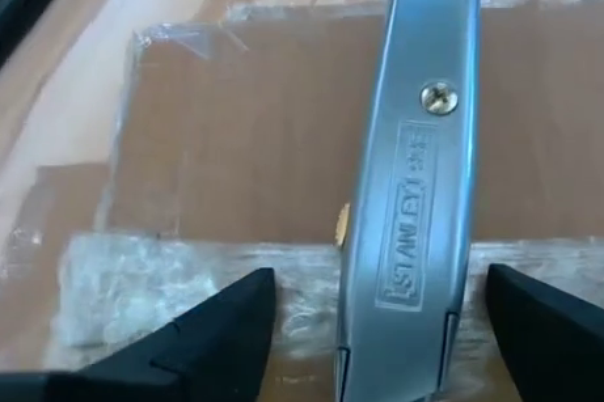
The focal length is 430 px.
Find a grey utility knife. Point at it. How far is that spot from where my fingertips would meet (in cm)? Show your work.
Where the fingertips would meet: at (386, 289), depth ≈ 11.0 cm
Grey utility knife: at (405, 253), depth ≈ 9.7 cm
Ahead = object depth − fingertip depth = 9.7 − 11.0 = -1.3 cm
Right of the fingertips ≈ 0.3 cm
Down from the fingertips ≈ -1.0 cm
Distance = √(ahead² + right² + down²) = √((-1.3)² + 0.3² + (-1.0)²) = 1.7 cm
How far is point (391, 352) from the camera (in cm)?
9.3
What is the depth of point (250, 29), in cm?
14.4
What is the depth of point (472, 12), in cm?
11.5
